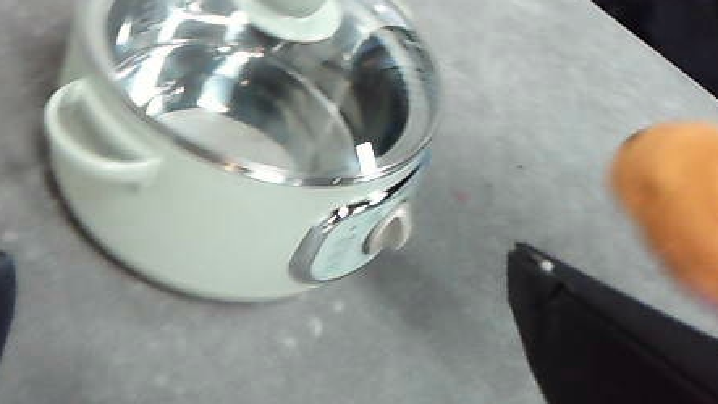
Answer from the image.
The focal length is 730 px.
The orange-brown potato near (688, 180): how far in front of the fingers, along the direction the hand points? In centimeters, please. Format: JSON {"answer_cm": 16.6}
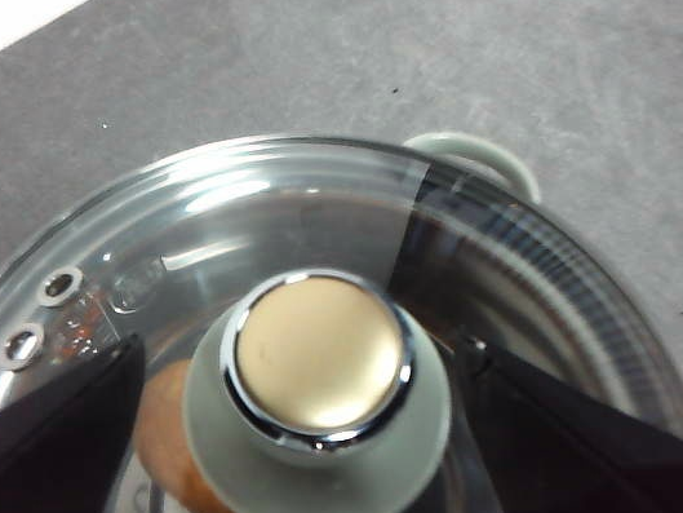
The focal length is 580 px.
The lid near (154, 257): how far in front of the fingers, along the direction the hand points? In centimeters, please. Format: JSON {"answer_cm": 9.7}
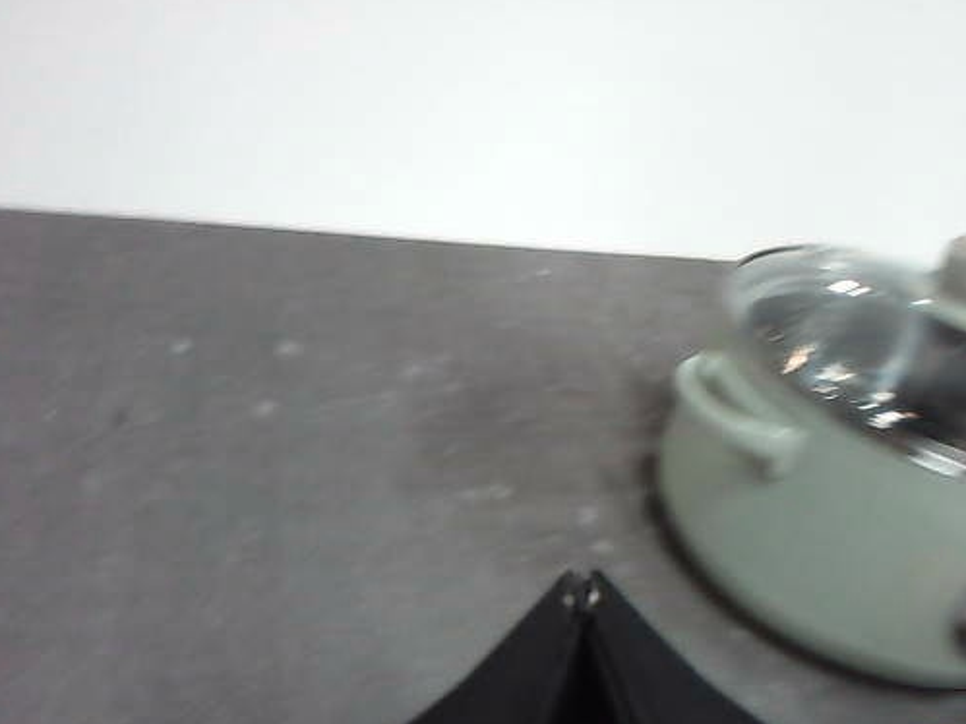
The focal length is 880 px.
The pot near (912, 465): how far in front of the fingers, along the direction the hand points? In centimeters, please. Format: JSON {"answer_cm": 21.9}
